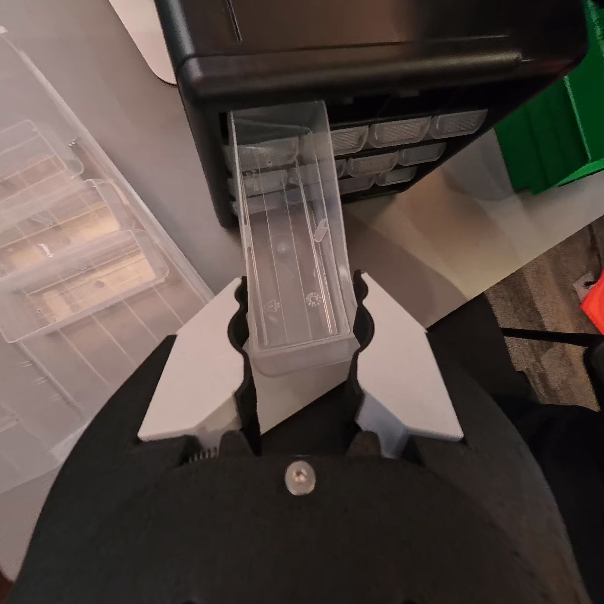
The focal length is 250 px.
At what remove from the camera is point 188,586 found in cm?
3.7

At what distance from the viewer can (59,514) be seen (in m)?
0.048

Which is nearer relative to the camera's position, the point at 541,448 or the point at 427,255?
the point at 541,448

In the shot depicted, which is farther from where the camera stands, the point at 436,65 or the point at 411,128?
the point at 411,128

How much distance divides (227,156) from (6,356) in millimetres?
306

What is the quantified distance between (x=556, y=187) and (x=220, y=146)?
1.904 feet

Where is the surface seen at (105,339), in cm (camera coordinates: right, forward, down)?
(-22.3, 28.7, 4.3)

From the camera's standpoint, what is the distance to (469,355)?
408 mm

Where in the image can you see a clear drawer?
[291, 248]

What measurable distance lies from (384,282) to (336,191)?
24.1 cm

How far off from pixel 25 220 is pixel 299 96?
0.326 meters

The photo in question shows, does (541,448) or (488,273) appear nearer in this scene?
(541,448)

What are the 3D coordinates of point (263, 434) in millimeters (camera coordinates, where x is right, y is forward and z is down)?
(-50, 329, 172)

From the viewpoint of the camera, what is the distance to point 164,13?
0.113 meters

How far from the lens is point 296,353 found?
14.6 cm

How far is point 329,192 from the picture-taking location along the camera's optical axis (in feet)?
0.511

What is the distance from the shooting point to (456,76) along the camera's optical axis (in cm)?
15.4

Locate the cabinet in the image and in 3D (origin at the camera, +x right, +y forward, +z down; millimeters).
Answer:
[343, 65], at (21, 131, -122)

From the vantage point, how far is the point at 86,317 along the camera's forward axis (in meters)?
0.284
